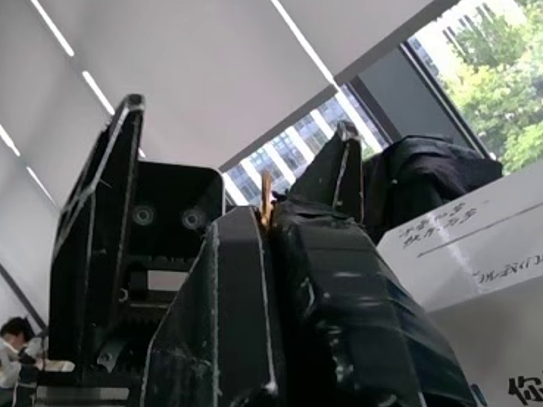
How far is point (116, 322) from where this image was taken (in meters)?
0.151

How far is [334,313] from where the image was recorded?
0.064m

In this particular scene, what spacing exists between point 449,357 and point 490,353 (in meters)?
0.176

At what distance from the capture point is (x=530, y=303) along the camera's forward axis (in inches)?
8.31

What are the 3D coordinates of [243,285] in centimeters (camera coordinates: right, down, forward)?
(-0.3, 0.9, 6.7)

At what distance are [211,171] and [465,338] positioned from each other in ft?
0.372

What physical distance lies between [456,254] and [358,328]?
0.695 feet

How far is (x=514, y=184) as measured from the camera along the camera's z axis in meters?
0.295

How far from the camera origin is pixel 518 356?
22.1 centimetres

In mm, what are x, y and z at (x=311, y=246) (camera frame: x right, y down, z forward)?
(5, 5, 73)

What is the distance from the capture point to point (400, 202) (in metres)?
0.968

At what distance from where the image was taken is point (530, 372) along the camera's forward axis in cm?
22.1

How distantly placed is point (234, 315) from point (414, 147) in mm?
963

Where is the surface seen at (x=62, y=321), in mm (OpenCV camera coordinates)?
(-50, 29, 137)

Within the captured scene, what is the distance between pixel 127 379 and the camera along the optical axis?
0.450 feet

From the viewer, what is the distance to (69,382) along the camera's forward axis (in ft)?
0.435

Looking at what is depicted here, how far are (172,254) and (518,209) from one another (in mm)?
155
